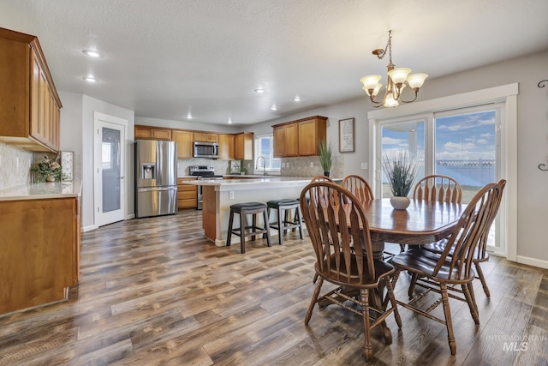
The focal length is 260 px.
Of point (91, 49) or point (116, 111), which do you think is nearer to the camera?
point (91, 49)

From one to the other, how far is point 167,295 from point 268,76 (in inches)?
113

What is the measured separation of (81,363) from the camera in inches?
56.2

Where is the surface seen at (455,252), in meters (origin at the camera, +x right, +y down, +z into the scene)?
(1.02, 0.39, 1.48)

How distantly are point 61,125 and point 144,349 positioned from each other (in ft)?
13.9

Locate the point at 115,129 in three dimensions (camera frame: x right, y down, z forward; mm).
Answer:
(-3127, -1045, 5184)

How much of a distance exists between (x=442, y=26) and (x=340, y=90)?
1934 millimetres

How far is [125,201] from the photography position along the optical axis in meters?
5.45

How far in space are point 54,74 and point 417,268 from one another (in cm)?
460

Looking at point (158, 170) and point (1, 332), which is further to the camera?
point (158, 170)

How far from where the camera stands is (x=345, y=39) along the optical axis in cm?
252

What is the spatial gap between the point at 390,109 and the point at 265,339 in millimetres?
3748

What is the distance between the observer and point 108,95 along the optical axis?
444 centimetres

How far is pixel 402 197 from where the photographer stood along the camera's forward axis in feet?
7.16

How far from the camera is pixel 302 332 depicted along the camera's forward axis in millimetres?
1705

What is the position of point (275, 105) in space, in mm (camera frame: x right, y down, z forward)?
(26, -1534, 5242)

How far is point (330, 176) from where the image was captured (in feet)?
16.9

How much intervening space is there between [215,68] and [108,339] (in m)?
2.92

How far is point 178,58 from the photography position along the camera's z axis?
2980mm

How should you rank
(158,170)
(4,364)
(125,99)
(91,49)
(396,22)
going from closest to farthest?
(4,364) < (396,22) < (91,49) < (125,99) < (158,170)

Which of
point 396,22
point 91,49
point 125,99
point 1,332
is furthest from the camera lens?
point 125,99

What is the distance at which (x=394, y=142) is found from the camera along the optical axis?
4258mm

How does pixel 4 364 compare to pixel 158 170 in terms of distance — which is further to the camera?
pixel 158 170
